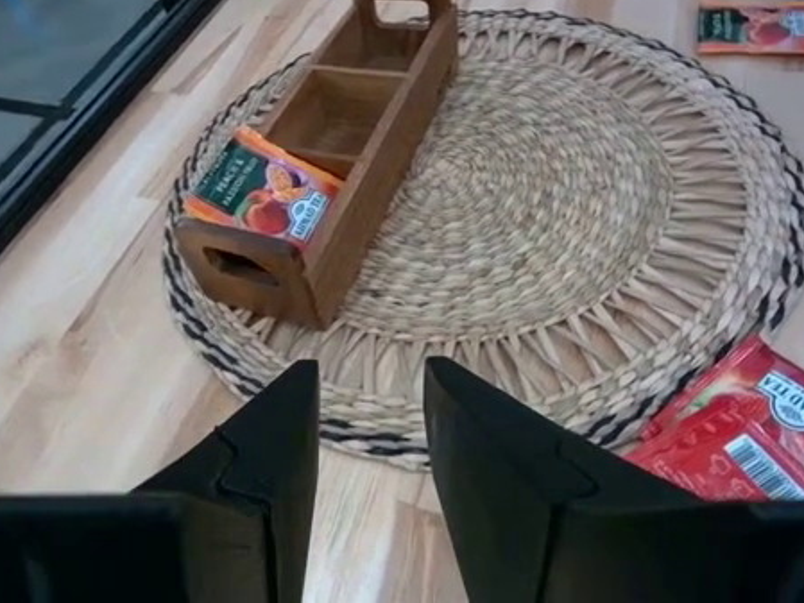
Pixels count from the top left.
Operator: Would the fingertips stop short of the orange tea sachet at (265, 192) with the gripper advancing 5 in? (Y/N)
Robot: Y
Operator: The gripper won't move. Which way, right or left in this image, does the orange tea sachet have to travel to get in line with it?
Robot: Right
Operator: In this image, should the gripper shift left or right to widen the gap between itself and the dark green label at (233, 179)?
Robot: Right
